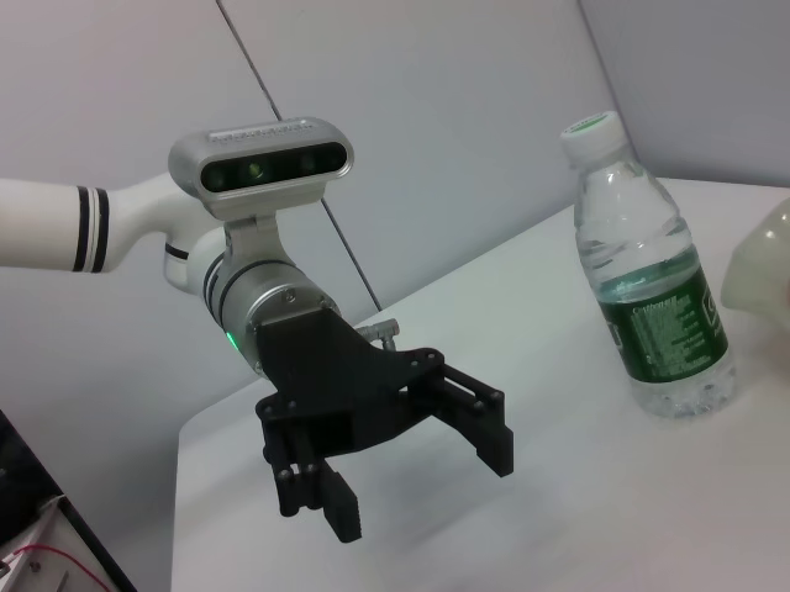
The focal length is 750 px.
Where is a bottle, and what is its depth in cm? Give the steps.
Position in the image: (647, 291)
Endpoints: (590, 118), (695, 415)
Apparent size = sqrt((695 - 590)**2 + (415 - 118)**2) = 315 px
True size ~ 17.8 cm
Depth = focal length * true size / apparent size = 750 * 17.8 / 315 = 42.4 cm
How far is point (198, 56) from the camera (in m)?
0.79
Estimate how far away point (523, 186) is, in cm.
92.3
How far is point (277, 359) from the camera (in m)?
0.34
